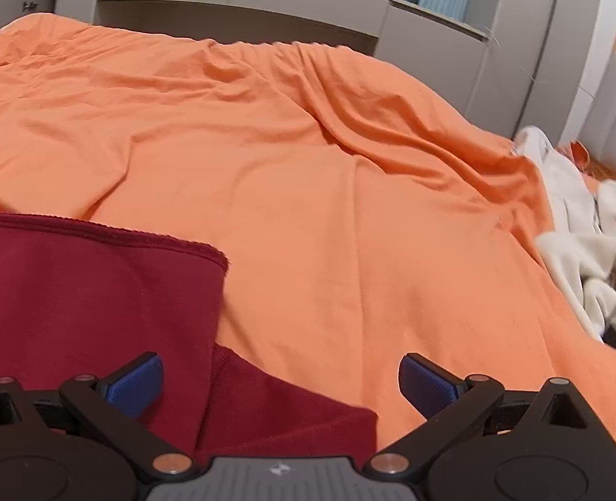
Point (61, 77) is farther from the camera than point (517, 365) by 44.8 centimetres.
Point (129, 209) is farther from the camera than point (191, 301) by 10.0 centimetres.
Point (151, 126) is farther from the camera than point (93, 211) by 15.7 centimetres.
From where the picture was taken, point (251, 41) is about 152.3 centimetres away.
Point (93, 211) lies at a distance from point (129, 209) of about 3.2 centimetres.
